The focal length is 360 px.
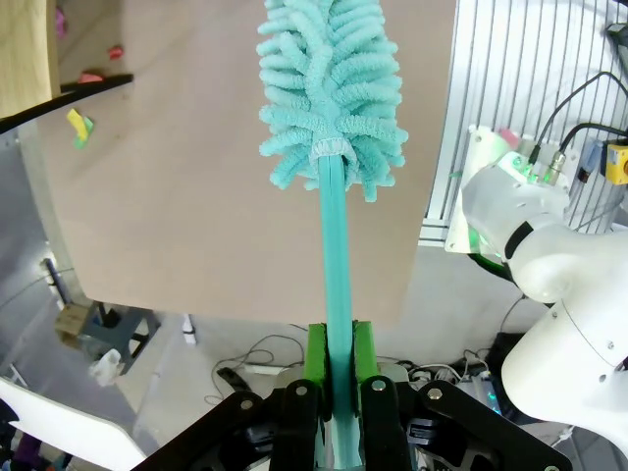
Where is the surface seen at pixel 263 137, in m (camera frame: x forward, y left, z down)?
(0.428, 0.068, -0.129)

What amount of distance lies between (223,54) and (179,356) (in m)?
2.068

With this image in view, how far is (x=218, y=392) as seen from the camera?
222.9cm

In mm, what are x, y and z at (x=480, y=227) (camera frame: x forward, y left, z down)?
(564, -276, -25)

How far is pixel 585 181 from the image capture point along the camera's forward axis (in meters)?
0.547

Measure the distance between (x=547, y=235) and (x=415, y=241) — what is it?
0.187 meters

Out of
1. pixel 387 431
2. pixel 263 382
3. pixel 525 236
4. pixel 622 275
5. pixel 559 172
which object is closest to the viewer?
pixel 387 431

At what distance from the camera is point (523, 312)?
1.716m

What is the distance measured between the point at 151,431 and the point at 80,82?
332.4 centimetres

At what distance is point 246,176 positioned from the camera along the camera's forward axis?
456 mm

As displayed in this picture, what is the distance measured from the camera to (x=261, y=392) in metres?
2.182

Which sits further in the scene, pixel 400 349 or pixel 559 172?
pixel 400 349

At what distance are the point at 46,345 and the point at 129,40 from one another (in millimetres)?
2890

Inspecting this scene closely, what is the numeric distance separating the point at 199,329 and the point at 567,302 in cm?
188.5

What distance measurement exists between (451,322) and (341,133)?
182.6cm

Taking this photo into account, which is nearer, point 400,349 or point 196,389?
point 400,349

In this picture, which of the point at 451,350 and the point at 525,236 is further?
the point at 451,350

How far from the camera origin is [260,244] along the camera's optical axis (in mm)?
512

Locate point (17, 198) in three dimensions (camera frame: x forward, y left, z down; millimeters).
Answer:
(1494, 1707, -244)

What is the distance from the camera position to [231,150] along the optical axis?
0.438 m

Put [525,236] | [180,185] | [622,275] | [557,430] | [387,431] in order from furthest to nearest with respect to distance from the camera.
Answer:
[557,430]
[180,185]
[525,236]
[622,275]
[387,431]

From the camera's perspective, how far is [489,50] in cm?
46.7

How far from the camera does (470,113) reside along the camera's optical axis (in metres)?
0.524
